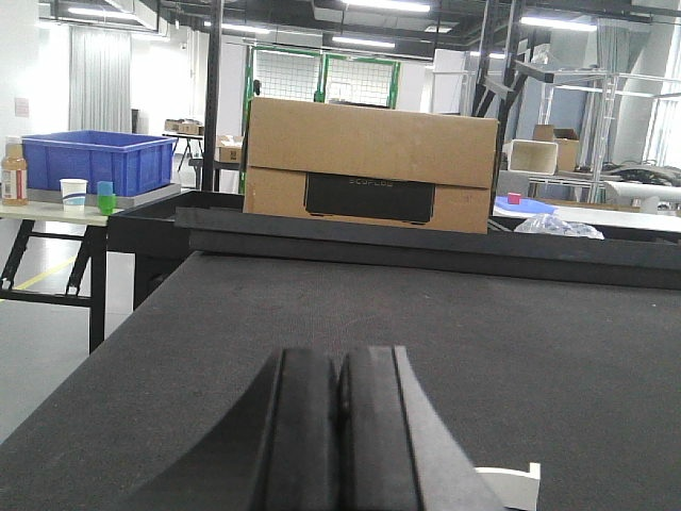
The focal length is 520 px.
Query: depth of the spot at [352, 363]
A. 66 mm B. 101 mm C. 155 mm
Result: B. 101 mm
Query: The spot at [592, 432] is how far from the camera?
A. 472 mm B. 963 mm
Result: A. 472 mm
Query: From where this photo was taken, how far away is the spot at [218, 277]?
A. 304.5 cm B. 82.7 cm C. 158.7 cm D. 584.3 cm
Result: B. 82.7 cm
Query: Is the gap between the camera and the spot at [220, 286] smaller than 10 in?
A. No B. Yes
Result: A. No
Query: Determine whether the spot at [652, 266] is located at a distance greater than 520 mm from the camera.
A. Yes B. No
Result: A. Yes
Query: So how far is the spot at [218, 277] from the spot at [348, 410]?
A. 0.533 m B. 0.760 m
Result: B. 0.760 m
